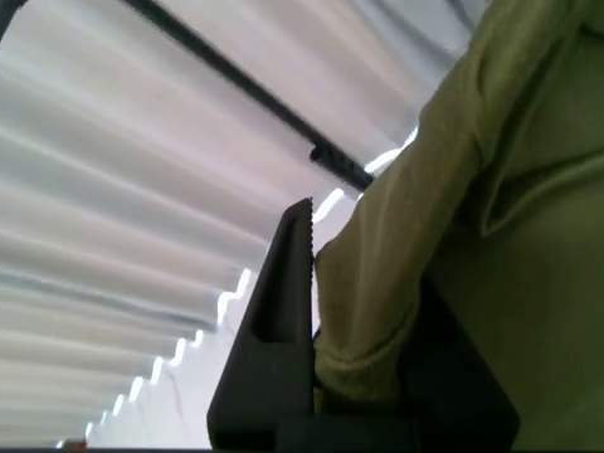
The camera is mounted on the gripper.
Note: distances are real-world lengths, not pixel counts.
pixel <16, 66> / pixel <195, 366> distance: 1.36 meters
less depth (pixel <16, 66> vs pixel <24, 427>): pixel <16, 66>
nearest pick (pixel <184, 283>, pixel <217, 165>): pixel <217, 165>
